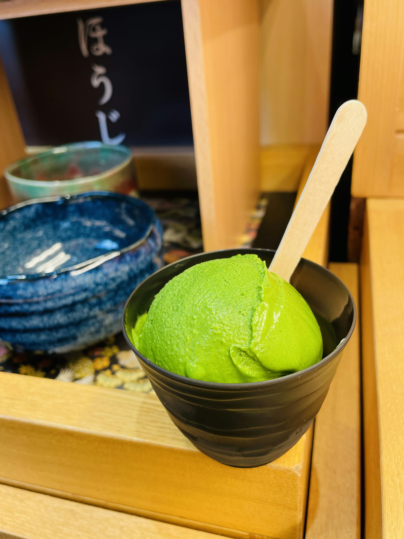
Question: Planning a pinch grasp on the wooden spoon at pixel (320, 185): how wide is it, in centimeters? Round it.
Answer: That'd be about 1 cm.

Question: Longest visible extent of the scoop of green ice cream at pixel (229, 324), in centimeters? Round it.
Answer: Looks like 7 cm.

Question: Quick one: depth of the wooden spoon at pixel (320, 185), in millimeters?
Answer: Roughly 249 mm.

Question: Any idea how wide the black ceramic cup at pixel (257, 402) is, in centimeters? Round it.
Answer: Somewhere near 8 cm.

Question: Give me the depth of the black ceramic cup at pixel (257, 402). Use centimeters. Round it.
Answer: Estimated at 21 cm.

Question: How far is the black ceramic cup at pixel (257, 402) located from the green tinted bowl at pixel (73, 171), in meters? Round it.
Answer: They're about 0.40 m apart.

